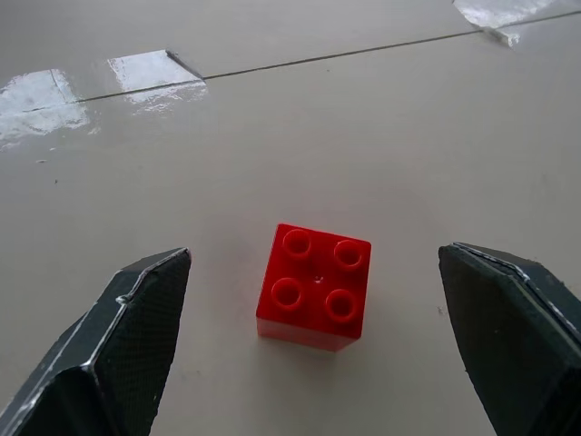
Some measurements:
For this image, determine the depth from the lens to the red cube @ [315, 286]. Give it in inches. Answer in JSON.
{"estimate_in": 4.3}
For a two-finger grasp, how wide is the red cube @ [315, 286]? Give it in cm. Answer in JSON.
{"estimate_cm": 3.1}
